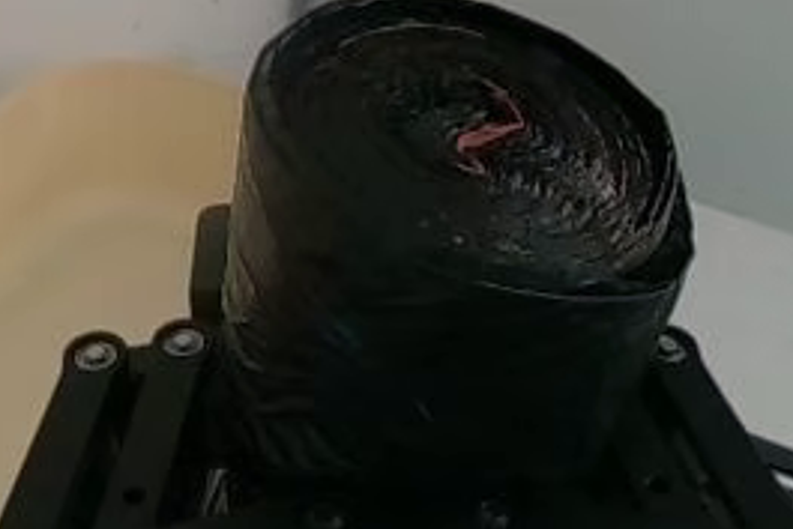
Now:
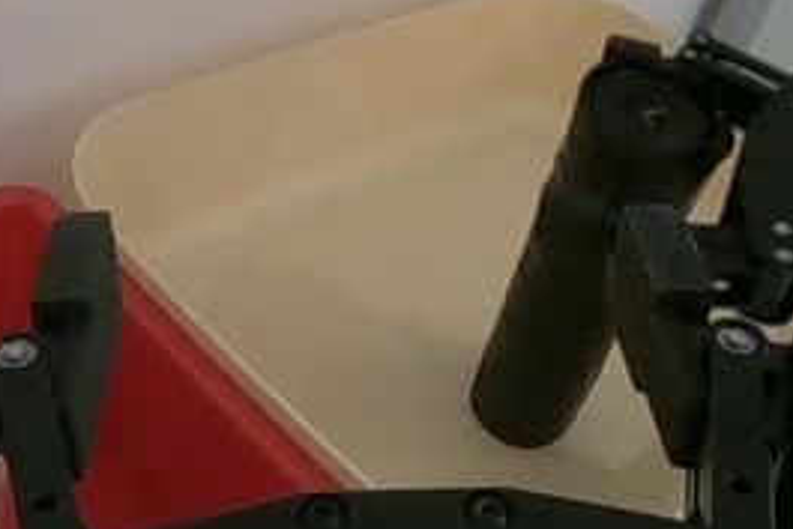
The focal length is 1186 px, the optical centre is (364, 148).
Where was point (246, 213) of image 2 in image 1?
out of view
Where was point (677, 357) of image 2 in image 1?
on the gripper
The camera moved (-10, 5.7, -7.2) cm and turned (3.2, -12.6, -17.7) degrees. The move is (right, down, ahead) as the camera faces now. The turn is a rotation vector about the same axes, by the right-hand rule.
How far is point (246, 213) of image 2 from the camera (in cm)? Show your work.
Match in image 1: out of view, so can't triangulate
Depth by eye: about 53.8 cm
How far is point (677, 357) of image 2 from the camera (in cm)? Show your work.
Match in image 1: it moves with the camera, so can't triangulate
Depth by eye: about 15.2 cm
